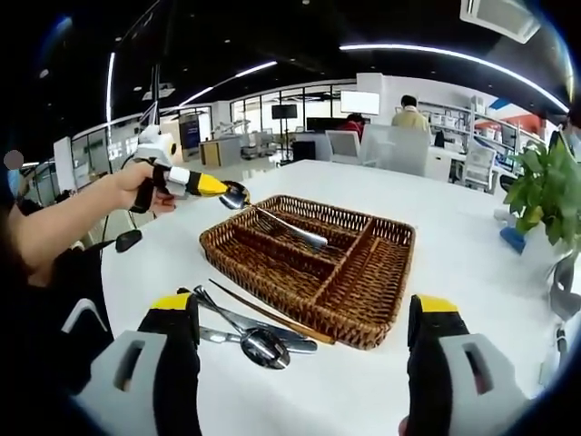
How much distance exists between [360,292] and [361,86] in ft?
17.307

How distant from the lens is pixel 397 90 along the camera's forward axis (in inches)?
142.47

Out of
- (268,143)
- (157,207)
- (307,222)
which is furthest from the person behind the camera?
(268,143)

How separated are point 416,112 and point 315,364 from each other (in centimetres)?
236.4

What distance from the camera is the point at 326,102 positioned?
4823 millimetres

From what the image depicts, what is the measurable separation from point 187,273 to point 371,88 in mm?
5255

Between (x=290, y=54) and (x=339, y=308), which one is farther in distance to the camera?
(x=290, y=54)

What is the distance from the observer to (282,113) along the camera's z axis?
3.805m

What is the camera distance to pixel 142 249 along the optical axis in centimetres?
36.2

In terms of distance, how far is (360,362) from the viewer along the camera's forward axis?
16.5 centimetres

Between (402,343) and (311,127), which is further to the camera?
(311,127)

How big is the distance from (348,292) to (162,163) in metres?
0.343

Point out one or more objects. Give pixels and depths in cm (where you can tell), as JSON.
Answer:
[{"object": "knife", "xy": [300, 346], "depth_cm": 19.1}, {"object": "brown wicker basket", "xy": [355, 332], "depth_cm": 17.7}, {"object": "brown chopstick", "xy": [273, 316], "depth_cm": 23.3}, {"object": "white table", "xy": [472, 236]}, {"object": "potted plant", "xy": [550, 186]}, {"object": "spoon", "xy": [293, 231]}]

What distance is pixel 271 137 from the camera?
17.012 ft

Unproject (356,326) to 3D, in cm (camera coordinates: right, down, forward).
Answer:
(5.8, 12.0, 16.9)

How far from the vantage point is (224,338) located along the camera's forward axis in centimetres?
19.8

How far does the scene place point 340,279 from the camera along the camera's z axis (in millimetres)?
278

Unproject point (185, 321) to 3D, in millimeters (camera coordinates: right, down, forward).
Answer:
(-56, 53, 70)
